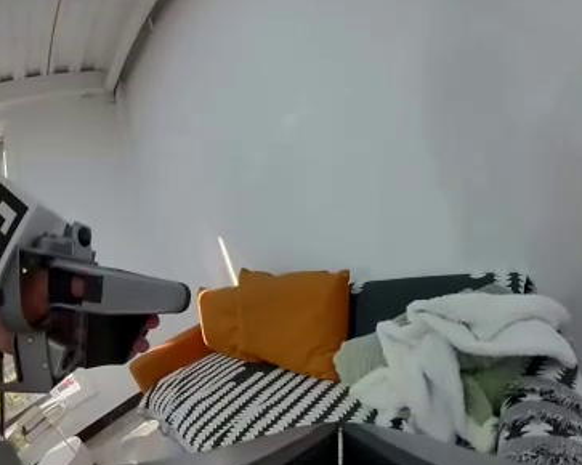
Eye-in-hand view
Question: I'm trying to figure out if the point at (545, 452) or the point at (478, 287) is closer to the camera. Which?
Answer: The point at (545, 452) is nearer the lens.

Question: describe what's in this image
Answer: A couch with orange cushions, a black-and-white patterned cover and a rumpled white blanket sits against a plain pale wall, with a hand-held gripper device coming in from the left.

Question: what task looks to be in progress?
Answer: Someone seems to be using a hand-held gripper near a couch, possibly to tidy it, but the exact task isn't clear.

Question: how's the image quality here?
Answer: It's a bit soft and low-res, but the daylight is good enough to make out the main objects.

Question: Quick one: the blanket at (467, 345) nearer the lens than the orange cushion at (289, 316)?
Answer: yes

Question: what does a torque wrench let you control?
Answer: How tightly a fastener is turned

